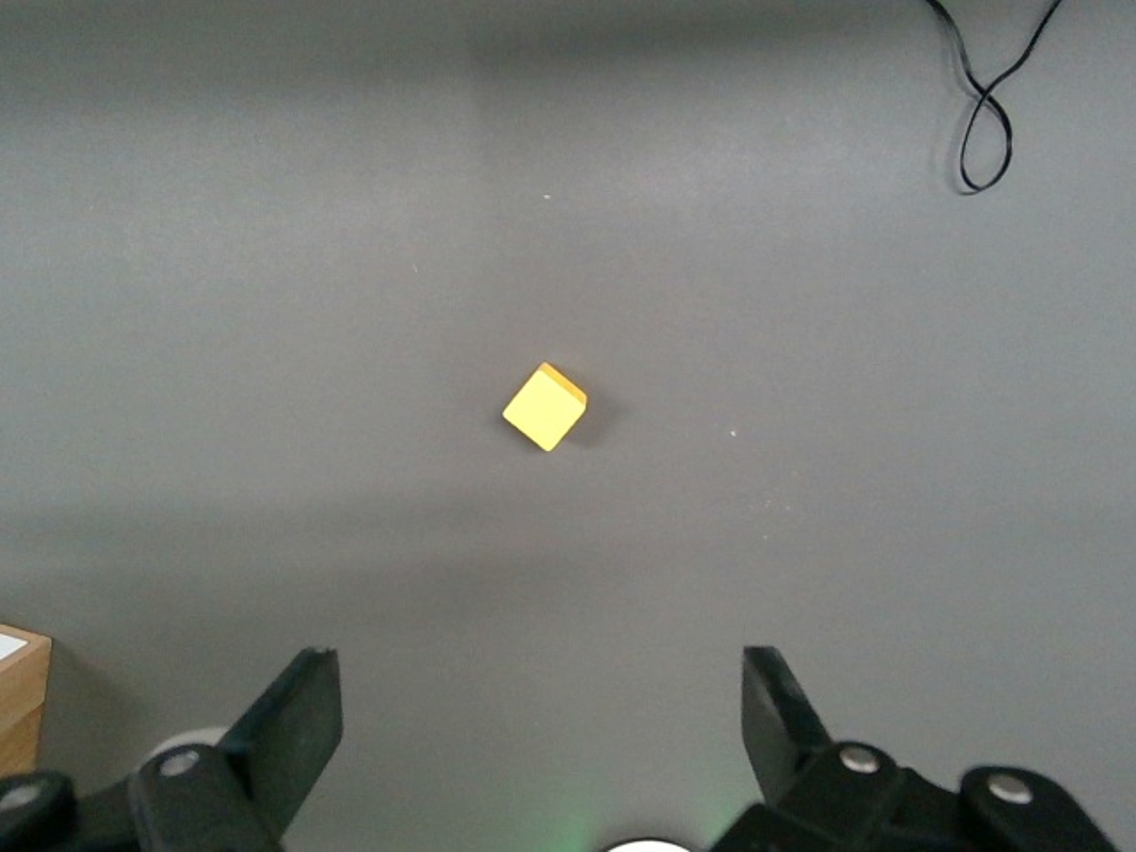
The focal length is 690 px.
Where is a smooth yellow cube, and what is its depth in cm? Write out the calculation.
Location: (551, 403)
Edges: (525, 433), (568, 381)
Size in pixels = √((568 - 525)² + (433 - 381)²) = 67 px
Actual size ≈ 5.6 cm
Distance = focal length × actual size / size in pixels = 690 × 5.6 / 67 = 57.7 cm
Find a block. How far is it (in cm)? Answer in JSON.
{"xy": [25, 652], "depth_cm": 66.7}
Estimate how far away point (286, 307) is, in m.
0.605
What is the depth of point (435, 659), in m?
0.672
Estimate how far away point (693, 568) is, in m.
0.638
